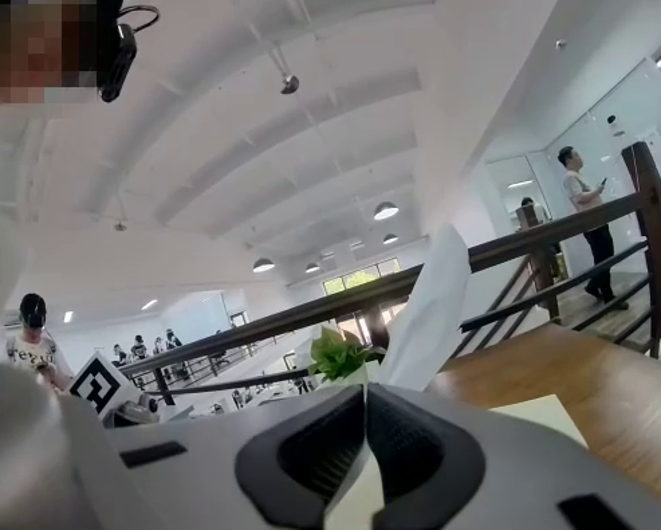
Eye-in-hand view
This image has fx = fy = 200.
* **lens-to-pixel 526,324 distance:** 1.51 metres
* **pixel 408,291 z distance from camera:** 0.57 metres
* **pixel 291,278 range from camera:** 6.02 metres
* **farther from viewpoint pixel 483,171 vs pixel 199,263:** pixel 199,263
